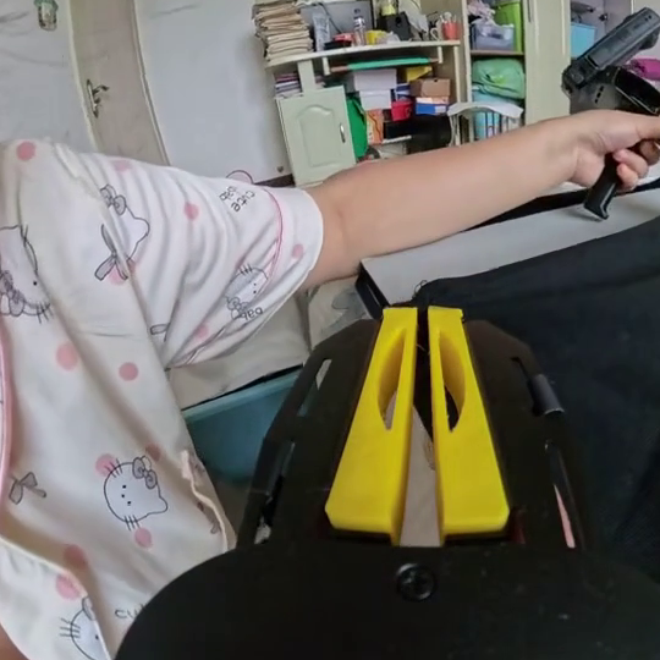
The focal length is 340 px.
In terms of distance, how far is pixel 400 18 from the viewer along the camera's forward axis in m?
2.426

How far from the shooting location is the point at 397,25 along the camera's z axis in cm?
243.6

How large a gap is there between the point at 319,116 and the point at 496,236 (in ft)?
9.336

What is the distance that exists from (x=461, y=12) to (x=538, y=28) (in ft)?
2.765

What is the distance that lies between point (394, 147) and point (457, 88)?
3.106ft

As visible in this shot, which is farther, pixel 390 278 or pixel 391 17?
pixel 391 17

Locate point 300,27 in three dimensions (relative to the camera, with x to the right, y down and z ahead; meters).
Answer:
(-0.404, -2.365, 2.156)

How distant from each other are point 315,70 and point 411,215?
301.0 cm

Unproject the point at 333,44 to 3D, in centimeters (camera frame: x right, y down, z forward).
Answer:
(-13.0, -241.8, 238.9)

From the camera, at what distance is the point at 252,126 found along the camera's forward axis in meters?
3.267

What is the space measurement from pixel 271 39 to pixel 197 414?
9.410 feet

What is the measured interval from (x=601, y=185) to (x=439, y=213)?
19.6 centimetres

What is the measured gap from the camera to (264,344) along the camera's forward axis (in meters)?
0.768

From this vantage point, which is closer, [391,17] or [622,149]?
[622,149]

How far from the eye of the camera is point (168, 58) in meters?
2.734

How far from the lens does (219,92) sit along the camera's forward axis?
3015 millimetres

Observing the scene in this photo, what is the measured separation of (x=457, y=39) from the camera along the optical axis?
2.238m

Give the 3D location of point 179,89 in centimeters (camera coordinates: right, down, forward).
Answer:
(-169.6, -236.2, 294.6)

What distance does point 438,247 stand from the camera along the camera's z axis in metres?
0.344

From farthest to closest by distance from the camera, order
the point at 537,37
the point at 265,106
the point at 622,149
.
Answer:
1. the point at 265,106
2. the point at 537,37
3. the point at 622,149

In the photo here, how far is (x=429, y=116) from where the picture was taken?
2757 mm

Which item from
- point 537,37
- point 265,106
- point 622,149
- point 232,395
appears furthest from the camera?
point 265,106

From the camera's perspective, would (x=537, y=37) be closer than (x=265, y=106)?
Yes
